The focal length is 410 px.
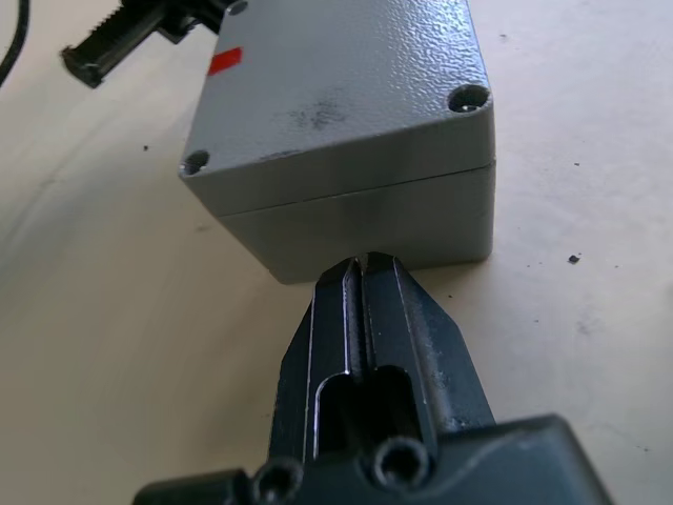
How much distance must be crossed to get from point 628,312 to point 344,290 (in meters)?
0.070

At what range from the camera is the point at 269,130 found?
3.43 inches

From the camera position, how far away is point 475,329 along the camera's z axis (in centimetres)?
10.7

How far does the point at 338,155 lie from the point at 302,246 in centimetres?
3.3

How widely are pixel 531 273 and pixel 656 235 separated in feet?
0.106

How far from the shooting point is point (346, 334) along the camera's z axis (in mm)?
71

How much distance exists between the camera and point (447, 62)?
0.081 m

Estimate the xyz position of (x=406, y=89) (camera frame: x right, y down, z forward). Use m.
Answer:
(0.014, -0.031, 0.081)

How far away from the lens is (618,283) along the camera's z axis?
102mm

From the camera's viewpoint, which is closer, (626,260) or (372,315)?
(372,315)

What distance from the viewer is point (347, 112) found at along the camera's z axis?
0.270 feet

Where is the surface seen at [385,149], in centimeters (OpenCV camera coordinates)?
(0.9, -1.9, 8.0)

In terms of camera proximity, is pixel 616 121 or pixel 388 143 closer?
pixel 388 143

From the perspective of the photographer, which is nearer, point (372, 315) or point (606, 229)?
point (372, 315)

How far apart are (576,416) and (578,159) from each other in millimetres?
74

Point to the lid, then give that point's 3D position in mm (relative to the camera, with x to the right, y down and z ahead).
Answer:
(346, 79), at (2, -37, 88)

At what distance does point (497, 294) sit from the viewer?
11.0 cm

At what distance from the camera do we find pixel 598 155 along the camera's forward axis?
0.121 m
